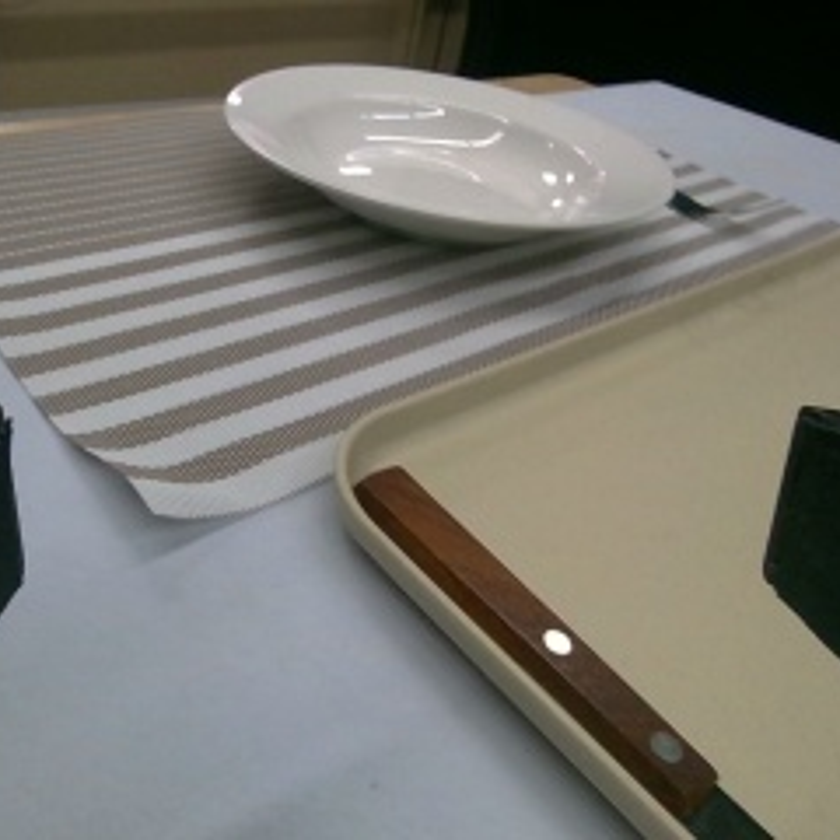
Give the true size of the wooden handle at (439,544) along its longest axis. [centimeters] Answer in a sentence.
Physically, the wooden handle at (439,544) is about 9.6 cm in length.
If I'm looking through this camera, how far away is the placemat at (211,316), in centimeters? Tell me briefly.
The depth of the placemat at (211,316) is 27.3 cm.
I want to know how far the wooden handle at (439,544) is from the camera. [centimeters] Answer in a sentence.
In this image, the depth of the wooden handle at (439,544) is roughly 17.9 cm.
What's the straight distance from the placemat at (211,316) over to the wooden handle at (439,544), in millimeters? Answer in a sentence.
Measured point to point, the placemat at (211,316) and the wooden handle at (439,544) are 132 mm apart.
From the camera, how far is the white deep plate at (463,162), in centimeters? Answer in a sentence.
The white deep plate at (463,162) sits 41.6 cm from the camera.
